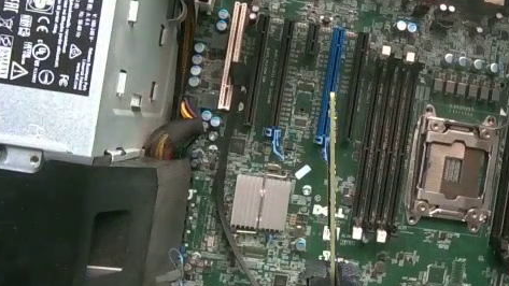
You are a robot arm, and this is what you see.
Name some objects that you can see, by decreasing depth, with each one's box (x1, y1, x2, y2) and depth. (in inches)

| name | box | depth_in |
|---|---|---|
| black memory slot | [369, 59, 405, 229] | 14.1 |
| black memory slot | [382, 67, 419, 233] | 14.1 |
| black memory slot | [363, 58, 395, 231] | 14.0 |
| black memory slot | [353, 60, 384, 227] | 13.9 |
| blue expansion slot | [314, 27, 345, 146] | 13.6 |
| black memory slot | [340, 32, 369, 141] | 13.6 |
| black memory slot | [306, 23, 320, 56] | 13.5 |
| black memory slot | [269, 19, 295, 127] | 13.4 |
| black memory slot | [244, 14, 270, 126] | 13.3 |

